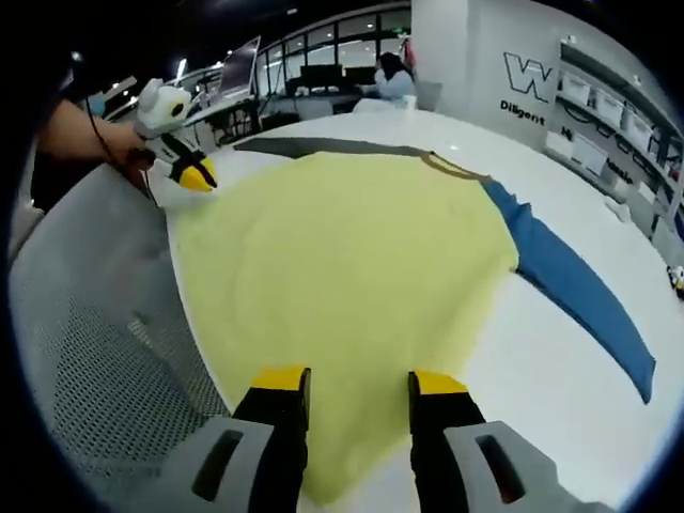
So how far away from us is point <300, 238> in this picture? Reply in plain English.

It's 208 millimeters away.

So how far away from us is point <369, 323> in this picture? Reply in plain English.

It's 148 millimeters away.

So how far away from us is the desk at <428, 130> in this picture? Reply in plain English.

It's 558 millimeters away.

